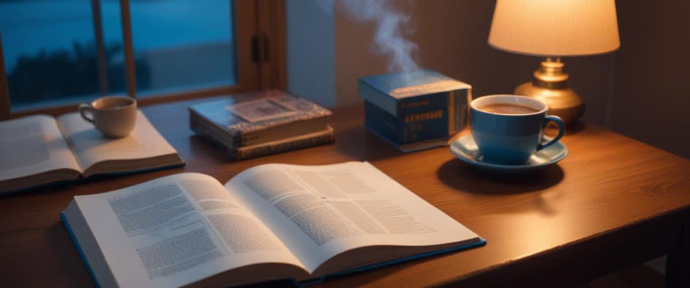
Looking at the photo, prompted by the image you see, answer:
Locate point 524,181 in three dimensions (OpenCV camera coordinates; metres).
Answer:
(0.29, 0.06, 1.04)

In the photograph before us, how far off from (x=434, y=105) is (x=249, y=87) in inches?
25.0

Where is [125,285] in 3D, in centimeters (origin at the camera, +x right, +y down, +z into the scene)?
(-23, 15, 68)

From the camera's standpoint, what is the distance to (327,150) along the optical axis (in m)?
1.19

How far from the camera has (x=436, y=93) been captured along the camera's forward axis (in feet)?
3.86

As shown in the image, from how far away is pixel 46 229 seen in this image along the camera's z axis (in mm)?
868

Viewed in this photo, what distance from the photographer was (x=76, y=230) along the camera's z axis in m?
0.85

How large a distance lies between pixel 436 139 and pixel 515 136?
22 centimetres

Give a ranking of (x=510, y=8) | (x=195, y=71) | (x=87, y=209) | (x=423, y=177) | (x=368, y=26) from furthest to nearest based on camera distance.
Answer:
(x=195, y=71)
(x=368, y=26)
(x=510, y=8)
(x=423, y=177)
(x=87, y=209)

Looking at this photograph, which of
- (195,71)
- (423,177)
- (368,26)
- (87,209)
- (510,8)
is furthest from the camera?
(195,71)

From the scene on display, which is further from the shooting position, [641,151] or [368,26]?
[368,26]

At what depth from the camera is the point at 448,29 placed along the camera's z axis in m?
1.62

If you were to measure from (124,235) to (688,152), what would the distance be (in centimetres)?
137

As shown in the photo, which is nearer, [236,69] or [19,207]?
[19,207]

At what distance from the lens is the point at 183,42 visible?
7109mm

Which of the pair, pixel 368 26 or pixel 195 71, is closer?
pixel 368 26

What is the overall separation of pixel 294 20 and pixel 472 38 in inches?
18.4

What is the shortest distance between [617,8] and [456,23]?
0.45 m

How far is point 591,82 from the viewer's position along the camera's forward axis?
1804 millimetres

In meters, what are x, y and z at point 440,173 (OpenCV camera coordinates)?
(0.16, 0.05, 1.08)

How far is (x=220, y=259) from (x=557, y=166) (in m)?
0.64

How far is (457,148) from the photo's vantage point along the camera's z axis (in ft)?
3.72

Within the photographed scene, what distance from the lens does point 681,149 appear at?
63.2 inches
